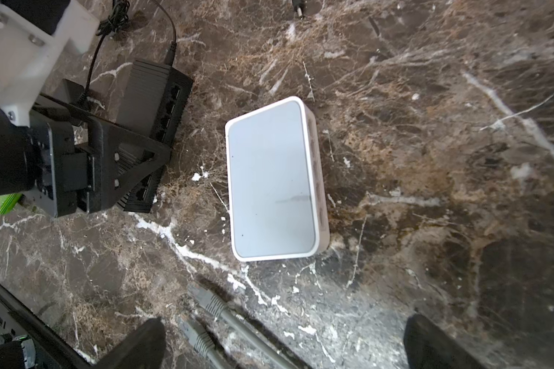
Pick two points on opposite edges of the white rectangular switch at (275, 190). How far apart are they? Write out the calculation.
Actual size ≈ 10.3 cm
Edges: (268, 105), (282, 259)
Size in pixels = √((282 − 268)² + (259 − 105)²) = 155 px
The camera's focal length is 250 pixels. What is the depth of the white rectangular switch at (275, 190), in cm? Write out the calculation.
Depth = focal length × actual size / size in pixels = 250 × 10.3 / 155 = 16.6 cm
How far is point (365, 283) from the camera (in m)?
0.159
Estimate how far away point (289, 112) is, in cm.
17.3
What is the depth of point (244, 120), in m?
0.192
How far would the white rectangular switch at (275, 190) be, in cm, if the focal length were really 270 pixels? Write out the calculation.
Depth = focal length × actual size / size in pixels = 270 × 10.3 / 155 = 17.9 cm
